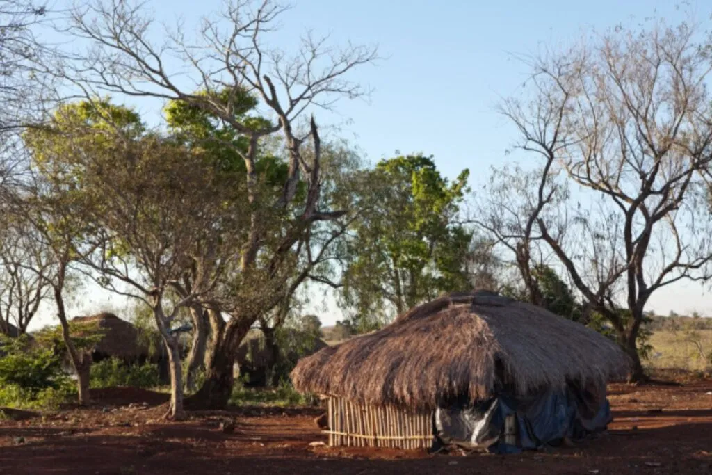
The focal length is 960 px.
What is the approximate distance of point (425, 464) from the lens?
1308cm

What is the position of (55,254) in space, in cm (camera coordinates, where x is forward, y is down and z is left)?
(1884, 33, 589)

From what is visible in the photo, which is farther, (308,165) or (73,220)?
(308,165)

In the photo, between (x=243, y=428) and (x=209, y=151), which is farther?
(x=209, y=151)

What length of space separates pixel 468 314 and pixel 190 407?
26.5 ft

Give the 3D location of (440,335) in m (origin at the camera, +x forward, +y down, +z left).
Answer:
(14.96, 1.53, -1.32)

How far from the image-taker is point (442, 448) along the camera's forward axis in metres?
14.3

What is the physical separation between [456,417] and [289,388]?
12.7 metres

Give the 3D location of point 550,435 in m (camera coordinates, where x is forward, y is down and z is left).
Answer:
(14.78, 3.05, -2.99)

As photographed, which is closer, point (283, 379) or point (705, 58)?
point (705, 58)

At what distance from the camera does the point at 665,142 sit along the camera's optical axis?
24.5m

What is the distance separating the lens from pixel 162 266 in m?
17.7

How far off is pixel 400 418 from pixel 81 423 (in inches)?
274

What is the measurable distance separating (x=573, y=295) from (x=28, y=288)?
16377 millimetres

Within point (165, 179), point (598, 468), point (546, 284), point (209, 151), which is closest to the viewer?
point (598, 468)

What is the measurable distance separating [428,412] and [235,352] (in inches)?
312

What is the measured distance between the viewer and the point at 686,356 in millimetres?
36844

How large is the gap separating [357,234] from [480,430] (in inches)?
363

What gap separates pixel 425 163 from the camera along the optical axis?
98.8 feet

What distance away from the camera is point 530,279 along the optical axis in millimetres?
25719

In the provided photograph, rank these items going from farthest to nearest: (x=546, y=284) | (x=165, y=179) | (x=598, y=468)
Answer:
(x=546, y=284)
(x=165, y=179)
(x=598, y=468)

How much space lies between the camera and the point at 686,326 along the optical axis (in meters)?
32.9

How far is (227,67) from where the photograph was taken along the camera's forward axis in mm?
21719
